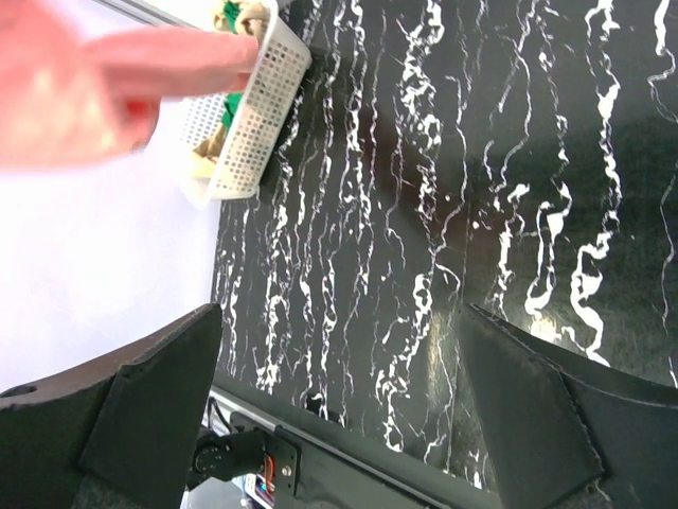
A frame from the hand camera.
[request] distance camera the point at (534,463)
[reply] Estimated at 92 mm.
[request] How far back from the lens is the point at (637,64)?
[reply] Approximately 339 mm.
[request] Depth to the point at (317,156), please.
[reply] About 647 mm.
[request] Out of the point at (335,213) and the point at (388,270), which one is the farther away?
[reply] The point at (335,213) is the more distant one.
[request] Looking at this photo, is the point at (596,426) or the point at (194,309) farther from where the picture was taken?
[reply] The farther one is the point at (194,309).
